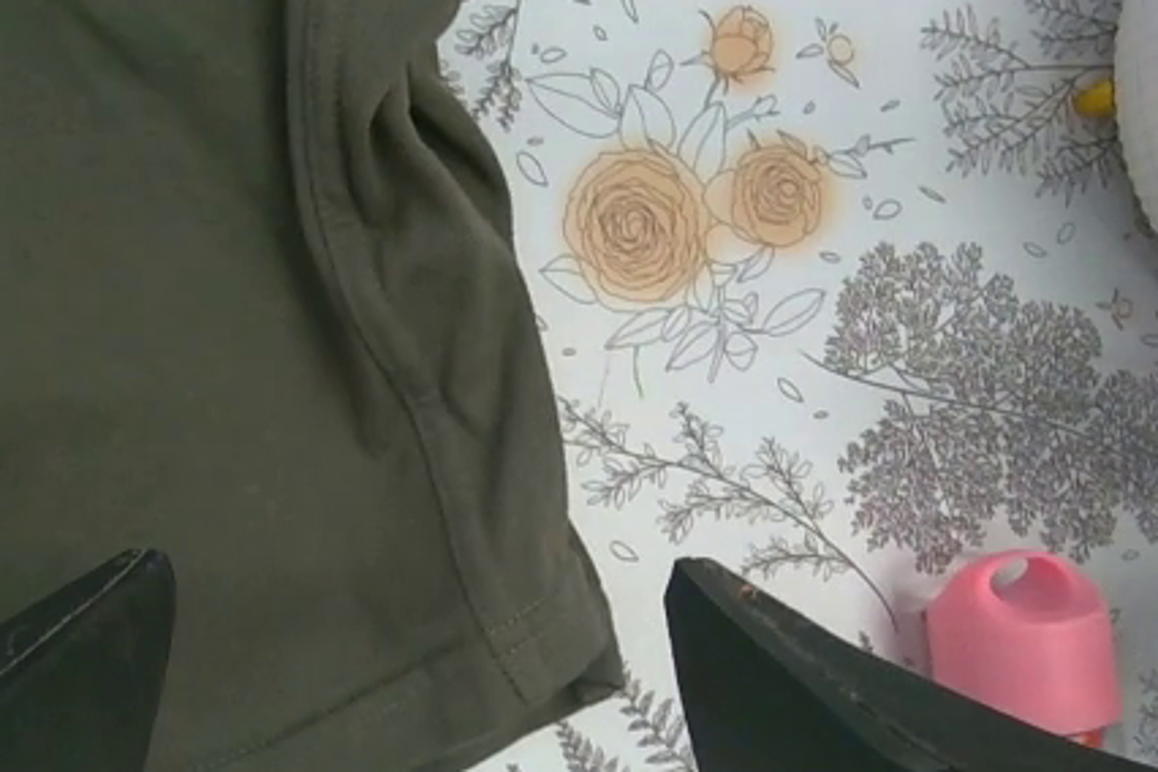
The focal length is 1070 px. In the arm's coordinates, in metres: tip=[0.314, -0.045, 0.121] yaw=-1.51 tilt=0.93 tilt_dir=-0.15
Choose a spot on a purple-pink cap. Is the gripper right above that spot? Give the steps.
Purple-pink cap: pixel (1020, 645)
Going straight down, the gripper lands at: (321, 546)
Error right in the image ≈ 0.165 m
Error up in the image ≈ -0.025 m
Image right, in the arm's axes = (cos(yaw), sin(yaw)) = (cos(-1.51), sin(-1.51)) = (0.061, -0.998)
Image up, in the arm's axes = (-sin(yaw), cos(yaw)) = (0.998, 0.061)
Move = error right × image right + error up × image up = 0.165 × (0.061, -0.998) + (-0.025) × (0.998, 0.061) = (-0.015, -0.166) m
Target = tip + move = (0.314, -0.045) + (-0.015, -0.166) = (0.299, -0.211) m
Distance to move = √((-0.015)² + (-0.166)²) = 0.167 m
Lined up (within 0.02 m)? 0.167 ≥ 0.02, so no
